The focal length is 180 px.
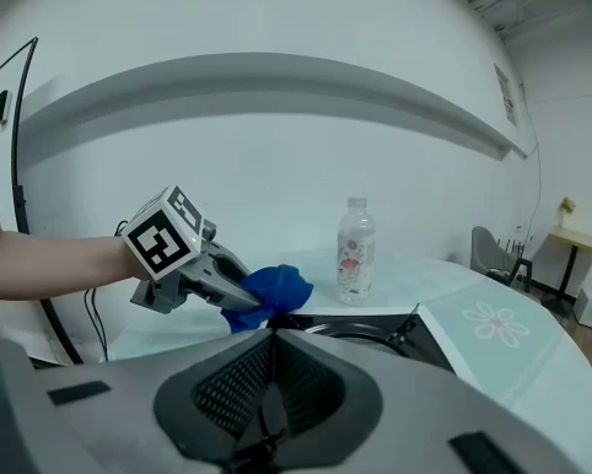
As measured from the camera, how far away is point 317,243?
80.1cm

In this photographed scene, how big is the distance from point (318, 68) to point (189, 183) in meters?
0.64

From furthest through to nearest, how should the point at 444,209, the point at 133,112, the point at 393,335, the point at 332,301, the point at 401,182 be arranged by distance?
the point at 444,209 > the point at 401,182 > the point at 133,112 > the point at 332,301 > the point at 393,335

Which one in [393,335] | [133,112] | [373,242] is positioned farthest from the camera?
[133,112]

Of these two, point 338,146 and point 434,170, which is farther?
point 434,170

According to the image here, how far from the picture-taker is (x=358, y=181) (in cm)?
79.0

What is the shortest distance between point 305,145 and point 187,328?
71.5 cm

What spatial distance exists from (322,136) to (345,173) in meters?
0.18

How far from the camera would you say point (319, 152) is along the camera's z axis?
2.351ft

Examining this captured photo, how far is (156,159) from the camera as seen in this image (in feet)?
1.80

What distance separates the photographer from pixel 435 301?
14.90 inches

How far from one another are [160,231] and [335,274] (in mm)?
496

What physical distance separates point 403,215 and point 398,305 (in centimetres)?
66.5

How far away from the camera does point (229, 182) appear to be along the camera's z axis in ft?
2.12

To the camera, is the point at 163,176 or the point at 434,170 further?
the point at 434,170

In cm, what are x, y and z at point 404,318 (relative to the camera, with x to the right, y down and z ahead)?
(14.9, 11.0, 22.5)

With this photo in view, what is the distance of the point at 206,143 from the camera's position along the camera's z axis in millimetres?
591

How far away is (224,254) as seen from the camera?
0.862 feet

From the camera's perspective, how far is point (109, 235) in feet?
1.79

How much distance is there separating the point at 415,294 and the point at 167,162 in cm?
88.7

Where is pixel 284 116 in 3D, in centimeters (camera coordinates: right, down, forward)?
(-3.8, -46.9, 64.5)

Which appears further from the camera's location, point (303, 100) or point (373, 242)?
point (303, 100)

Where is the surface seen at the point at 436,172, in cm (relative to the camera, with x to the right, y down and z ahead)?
(81.8, -36.7, 92.2)
